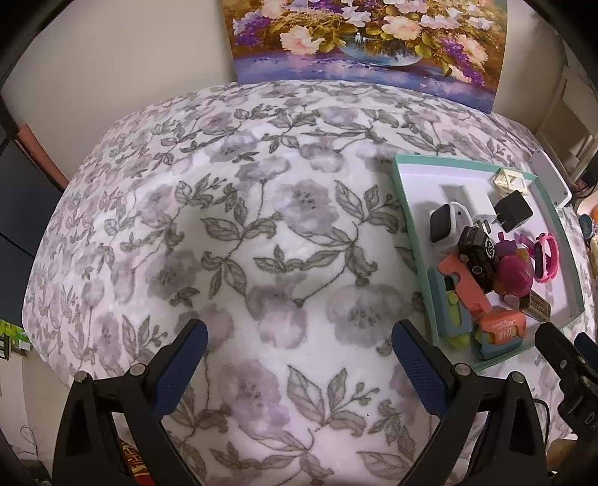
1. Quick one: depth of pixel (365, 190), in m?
0.239 m
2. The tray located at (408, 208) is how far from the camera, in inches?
7.5 in
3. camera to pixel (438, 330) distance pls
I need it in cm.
16.2 cm
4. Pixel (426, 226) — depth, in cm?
21.1 cm
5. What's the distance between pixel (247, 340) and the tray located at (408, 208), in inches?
7.4 in
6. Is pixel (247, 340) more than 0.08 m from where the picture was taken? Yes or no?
yes
